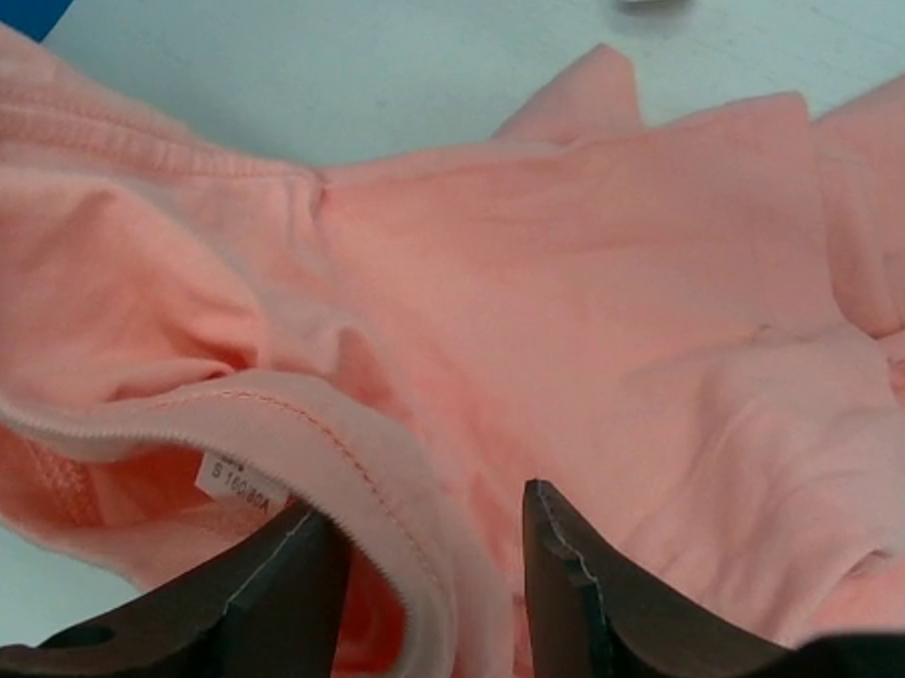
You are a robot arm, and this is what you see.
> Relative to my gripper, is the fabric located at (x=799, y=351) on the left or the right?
Right.
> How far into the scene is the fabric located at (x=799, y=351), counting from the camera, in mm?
Around 239 millimeters.
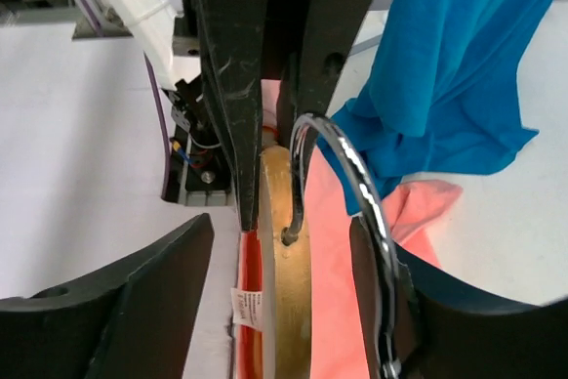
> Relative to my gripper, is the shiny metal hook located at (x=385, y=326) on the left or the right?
Right.
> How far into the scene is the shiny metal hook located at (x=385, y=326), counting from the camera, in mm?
Around 94 millimeters.
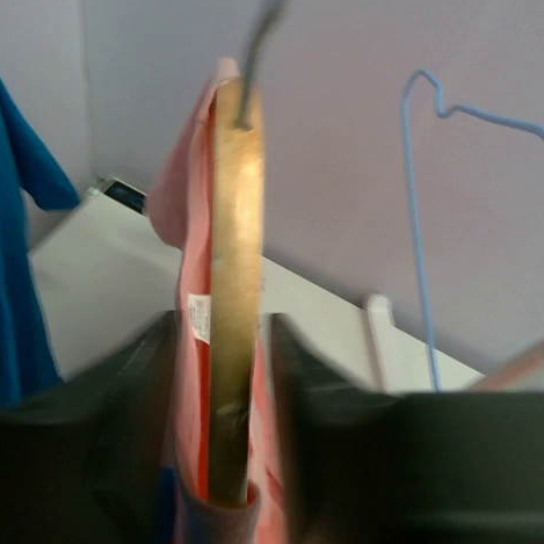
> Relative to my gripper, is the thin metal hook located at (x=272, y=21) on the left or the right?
Right.
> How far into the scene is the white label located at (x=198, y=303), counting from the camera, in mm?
Around 124 millimeters.
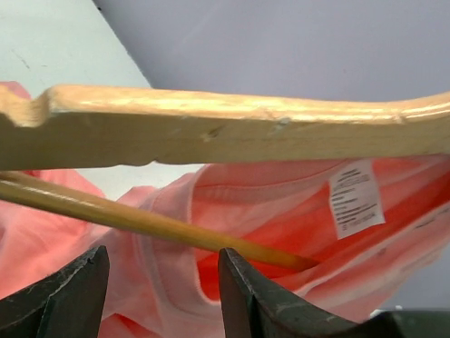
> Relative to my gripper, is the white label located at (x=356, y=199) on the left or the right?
Right.
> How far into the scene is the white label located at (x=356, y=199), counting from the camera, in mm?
Around 169 millimeters.
